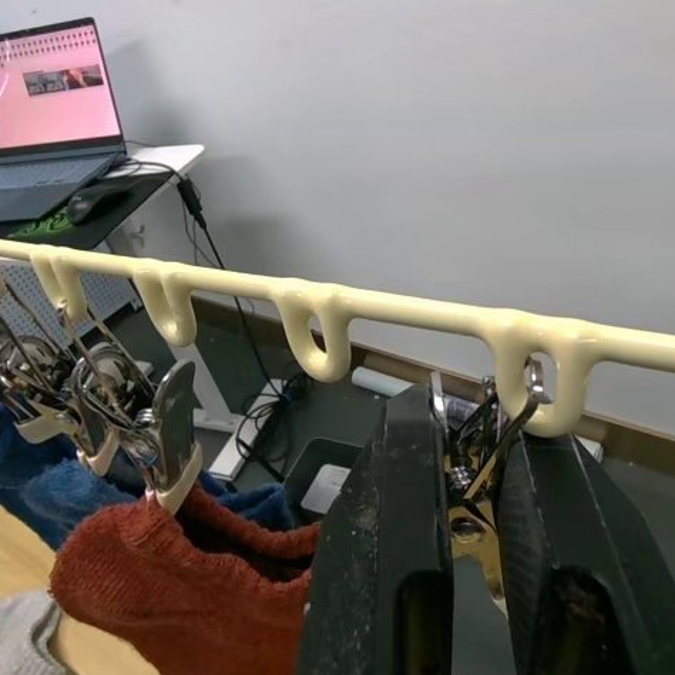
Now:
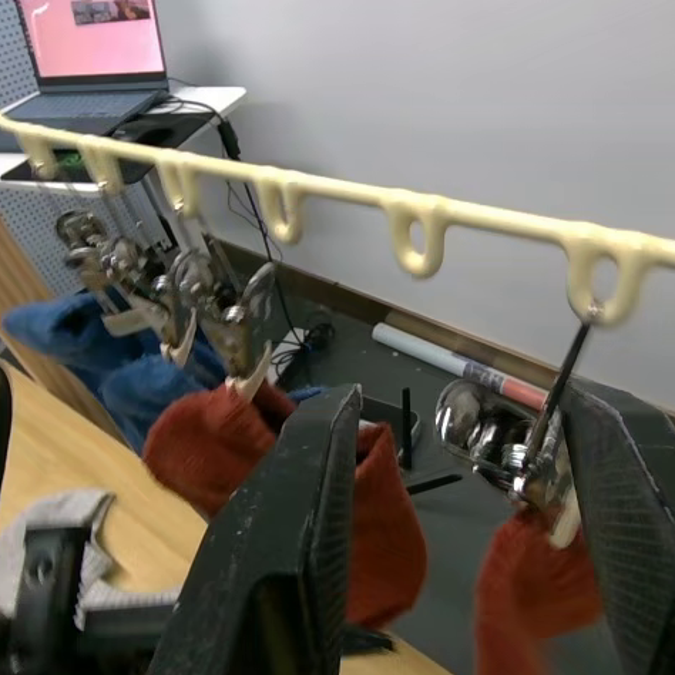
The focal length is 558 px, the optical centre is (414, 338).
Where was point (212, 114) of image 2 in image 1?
[171, 173]
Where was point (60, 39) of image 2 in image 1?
[13, 110]
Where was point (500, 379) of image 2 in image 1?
hidden
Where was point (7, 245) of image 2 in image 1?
out of view
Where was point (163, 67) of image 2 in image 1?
[119, 131]
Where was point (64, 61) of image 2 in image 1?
[18, 132]
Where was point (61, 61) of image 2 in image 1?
[16, 132]
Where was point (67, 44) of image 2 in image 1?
[20, 115]
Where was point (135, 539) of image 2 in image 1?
[94, 641]
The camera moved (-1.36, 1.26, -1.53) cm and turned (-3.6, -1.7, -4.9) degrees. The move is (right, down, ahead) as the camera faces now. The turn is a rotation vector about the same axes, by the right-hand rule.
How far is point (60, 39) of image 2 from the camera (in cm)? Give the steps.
Match in image 1: (13, 110)
Lens distortion: too large to triangulate
Estimated depth ~ 108.1 cm
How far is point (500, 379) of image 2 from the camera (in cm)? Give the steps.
Match in image 1: hidden, so can't triangulate
Estimated depth ~ 120.4 cm
